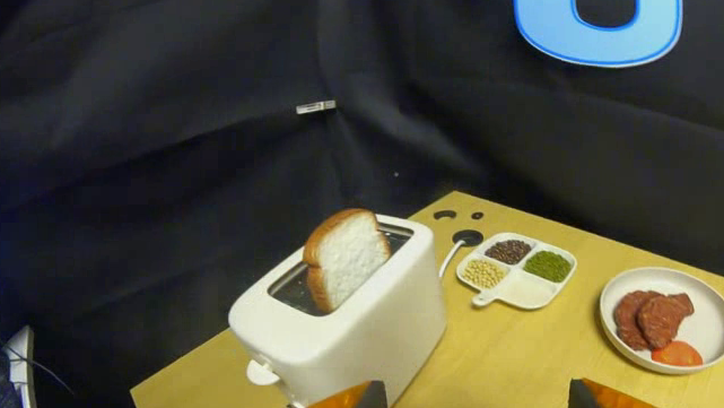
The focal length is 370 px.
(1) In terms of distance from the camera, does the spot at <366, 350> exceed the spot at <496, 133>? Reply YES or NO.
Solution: NO
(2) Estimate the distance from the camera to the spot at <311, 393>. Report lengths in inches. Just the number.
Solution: 10.3
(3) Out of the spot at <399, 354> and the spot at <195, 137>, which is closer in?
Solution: spot at <399, 354>
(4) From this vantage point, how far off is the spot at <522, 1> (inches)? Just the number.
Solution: 20.8
